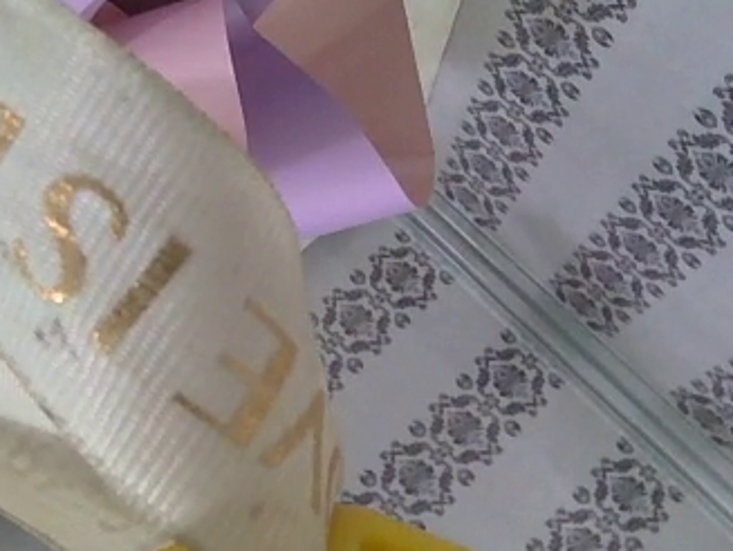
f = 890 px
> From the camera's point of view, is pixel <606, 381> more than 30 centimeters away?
Yes.
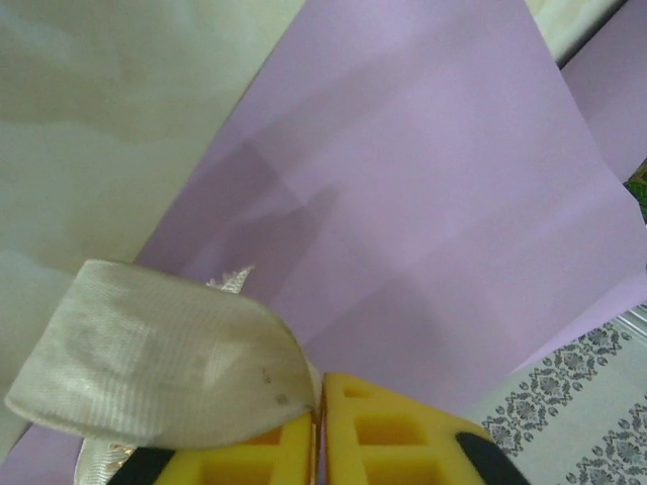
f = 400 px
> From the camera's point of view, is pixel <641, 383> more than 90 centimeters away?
No.
